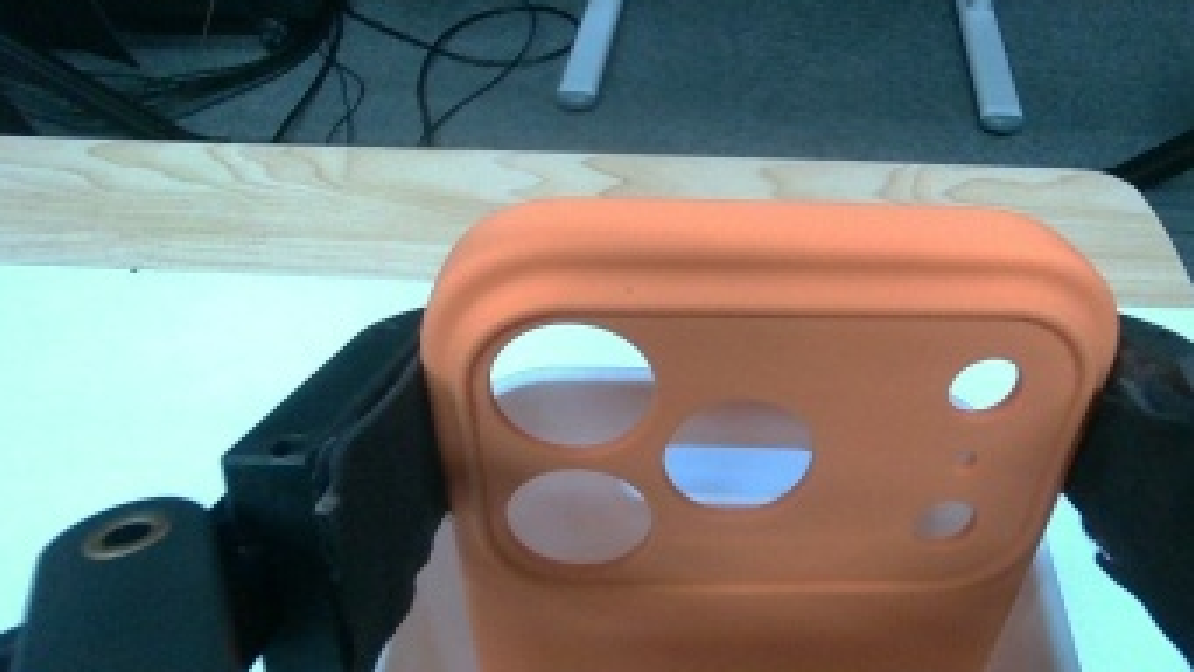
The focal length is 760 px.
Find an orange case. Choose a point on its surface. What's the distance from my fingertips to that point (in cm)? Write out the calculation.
Where the fingertips would meet: at (737, 354), depth ≈ 11.2 cm
Orange case: at (796, 614), depth ≈ 9.3 cm
Ahead = object depth − fingertip depth = 9.3 − 11.2 = -1.9 cm
Right of the fingertips ≈ 0.6 cm
Down from the fingertips ≈ 3.1 cm
Straight-line distance = √(ahead² + right² + down²) = √((-1.9)² + 0.6² + 3.1²) = 3.7 cm
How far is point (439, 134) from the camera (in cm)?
133.3
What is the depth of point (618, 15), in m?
1.52
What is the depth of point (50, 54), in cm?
118.8
